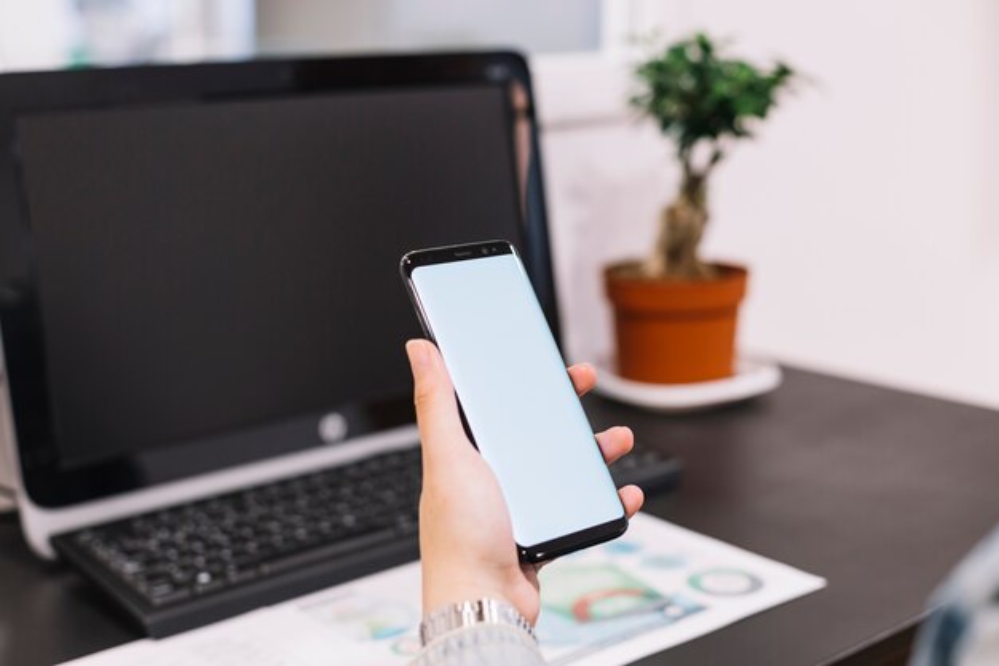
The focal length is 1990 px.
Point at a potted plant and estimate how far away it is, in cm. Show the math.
Pixel: (675, 270)
Edge pixels: (666, 382), (714, 43)
Span in the image = √((714 − 666)² + (382 − 43)²) = 342 px
Actual span ≈ 26.9 cm
Distance from the camera = focal length × actual span ÷ span in the image = 1990 × 26.9 ÷ 342 = 156.5 cm
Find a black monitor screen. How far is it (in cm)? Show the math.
Pixel: (246, 253)
Edge pixels: (45, 334), (509, 147)
Span in the image = √((509 − 45)² + (334 − 147)²) = 500 px
Actual span ≈ 33.3 cm
Distance from the camera = focal length × actual span ÷ span in the image = 1990 × 33.3 ÷ 500 = 132.5 cm
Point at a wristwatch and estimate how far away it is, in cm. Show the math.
Pixel: (471, 618)
Edge pixels: (420, 623), (522, 615)
Span in the image = √((522 − 420)² + (623 − 615)²) = 102 px
Actual span ≈ 5.1 cm
Distance from the camera = focal length × actual span ÷ span in the image = 1990 × 5.1 ÷ 102 = 99.5 cm
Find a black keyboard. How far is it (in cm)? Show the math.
Pixel: (273, 539)
Edge pixels: (91, 577), (675, 462)
Span in the image = √((675 − 91)² + (577 − 462)²) = 595 px
Actual span ≈ 36.7 cm
Distance from the camera = focal length × actual span ÷ span in the image = 1990 × 36.7 ÷ 595 = 122.7 cm
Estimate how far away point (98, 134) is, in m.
1.263
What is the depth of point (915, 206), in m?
2.103
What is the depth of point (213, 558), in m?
1.200
